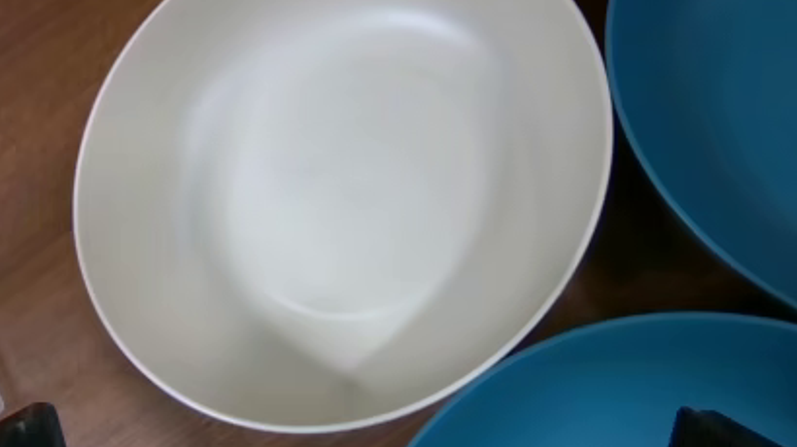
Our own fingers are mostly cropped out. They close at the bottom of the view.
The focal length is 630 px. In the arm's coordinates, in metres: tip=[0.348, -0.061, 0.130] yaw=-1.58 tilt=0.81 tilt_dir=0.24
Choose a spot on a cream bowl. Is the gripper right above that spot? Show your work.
Cream bowl: at (348, 150)
Going straight down, the gripper lands at: (468, 437)
Gap right in the picture ≈ -0.052 m
Gap up in the picture ≈ 0.118 m
Picture right, in the arm's axes = (cos(yaw), sin(yaw)) = (cos(-1.58), sin(-1.58)) = (-0.009, -1.000)
Picture up, in the arm's axes = (-sin(yaw), cos(yaw)) = (1.000, -0.009)
Move = gap right * picture right + gap up * picture up = -0.052 * (-0.009, -1.000) + 0.118 * (1.000, -0.009) = (0.118, 0.051) m
Target = tip + move = (0.348, -0.061) + (0.118, 0.051) = (0.466, -0.010) m
Distance to move = sqrt(0.118^2 + 0.051^2) = 0.129 m
Lined up (within 0.02 m)? 0.129 >= 0.02, so no
